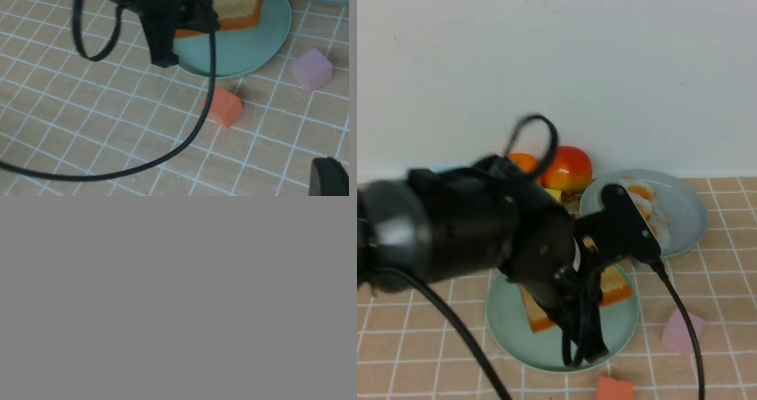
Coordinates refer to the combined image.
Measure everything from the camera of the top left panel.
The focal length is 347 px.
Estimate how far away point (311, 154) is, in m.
0.403
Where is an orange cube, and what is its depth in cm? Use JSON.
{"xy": [222, 106], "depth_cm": 41.9}
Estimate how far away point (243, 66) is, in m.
0.475
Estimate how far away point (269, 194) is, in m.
0.393
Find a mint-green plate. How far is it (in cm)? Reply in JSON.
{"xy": [247, 48], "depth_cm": 48.9}
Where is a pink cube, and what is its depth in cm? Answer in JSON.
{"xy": [312, 68], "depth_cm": 41.5}
